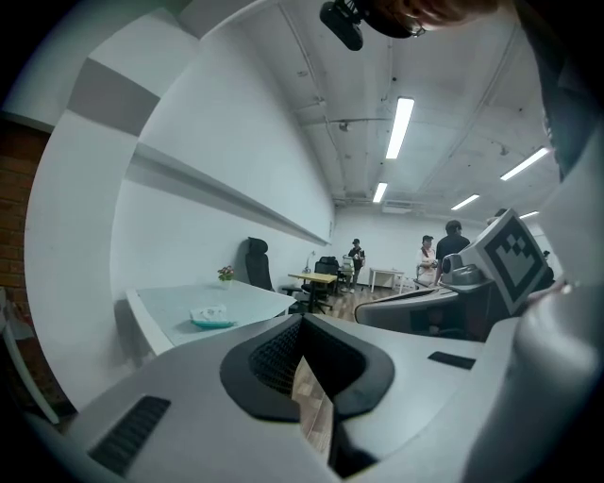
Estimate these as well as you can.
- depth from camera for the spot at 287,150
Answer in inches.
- 67.3 inches
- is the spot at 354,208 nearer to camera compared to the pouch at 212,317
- No
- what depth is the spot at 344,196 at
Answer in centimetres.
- 497.3 centimetres
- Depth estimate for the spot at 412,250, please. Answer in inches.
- 184.0 inches
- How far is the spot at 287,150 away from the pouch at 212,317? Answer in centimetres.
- 198.2 centimetres
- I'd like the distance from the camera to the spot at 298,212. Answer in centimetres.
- 223.3 centimetres
